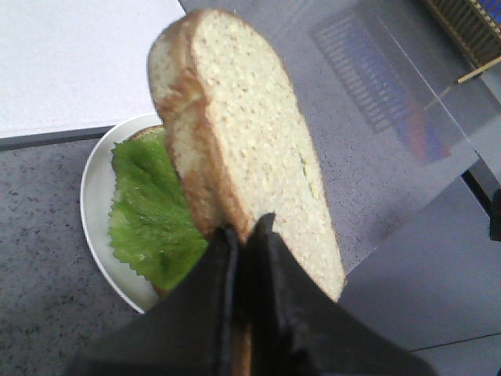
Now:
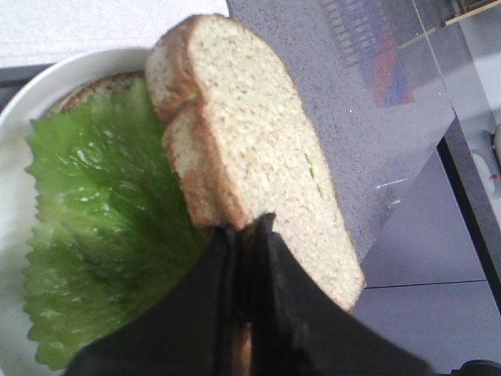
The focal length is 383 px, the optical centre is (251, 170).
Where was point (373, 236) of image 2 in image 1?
[372, 246]
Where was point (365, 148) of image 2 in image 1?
[362, 179]
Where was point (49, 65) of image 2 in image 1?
[120, 125]
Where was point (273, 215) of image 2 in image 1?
moved
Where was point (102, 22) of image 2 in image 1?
[148, 103]
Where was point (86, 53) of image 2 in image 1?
[137, 116]
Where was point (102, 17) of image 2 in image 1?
[148, 100]
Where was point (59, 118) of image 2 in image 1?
[123, 143]
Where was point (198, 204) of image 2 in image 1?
moved
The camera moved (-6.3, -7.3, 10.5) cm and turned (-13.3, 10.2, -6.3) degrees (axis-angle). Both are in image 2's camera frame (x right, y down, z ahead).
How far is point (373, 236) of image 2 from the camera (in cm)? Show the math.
In image 1: (372, 246)
Lens distortion: small
Corrected for the turn = (372, 246) rotated by (13.3, -10.2, 6.3) degrees = (295, 163)
Parallax in x = 295 - 373 = -78 px
Pixels from centre = 295 - 251 = 44 px
Depth = (focal length * move right - pixels from centre * move ahead) / parallax = (383 * (-6.3) - 44 * 10.5) / (-78) = (-2412.9 - 462) / (-78) = -2874.9 / (-78) = 36.9 cm
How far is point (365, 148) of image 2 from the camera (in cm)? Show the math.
In image 1: (362, 179)
Lens distortion: small
Corrected for the turn = (362, 179) rotated by (13.3, -10.2, 6.3) degrees = (295, 98)
Parallax in x = 295 - 365 = -70 px
Pixels from centre = 295 - 251 = 44 px
Depth = (focal length * move right - pixels from centre * move ahead) / parallax = (383 * (-6.3) - 44 * 10.5) / (-70) = (-2412.9 - 462) / (-70) = -2874.9 / (-70) = 41.1 cm
